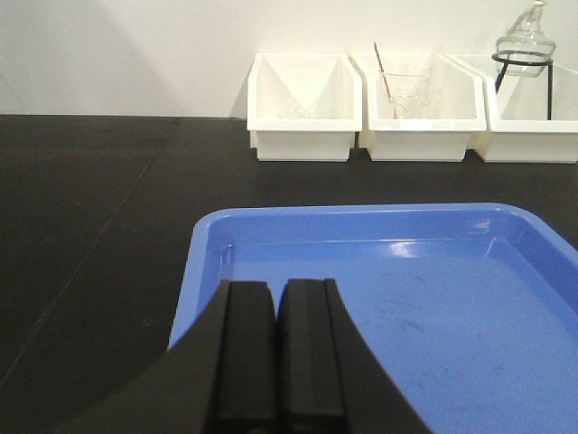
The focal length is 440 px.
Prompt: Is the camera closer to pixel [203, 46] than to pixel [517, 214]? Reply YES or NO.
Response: NO

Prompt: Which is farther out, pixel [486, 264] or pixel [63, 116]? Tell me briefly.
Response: Of the two, pixel [486, 264] and pixel [63, 116], the farther is pixel [63, 116].

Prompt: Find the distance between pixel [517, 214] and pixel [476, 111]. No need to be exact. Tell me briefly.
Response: A straight line from pixel [517, 214] to pixel [476, 111] would be 0.21m long.

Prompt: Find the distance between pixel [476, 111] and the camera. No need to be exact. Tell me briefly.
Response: Measured from the camera, pixel [476, 111] is 0.60m away.

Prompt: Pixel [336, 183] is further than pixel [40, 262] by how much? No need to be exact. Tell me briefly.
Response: Taking pixel [40, 262] as the reference, pixel [336, 183] is farther away by 0.15m.

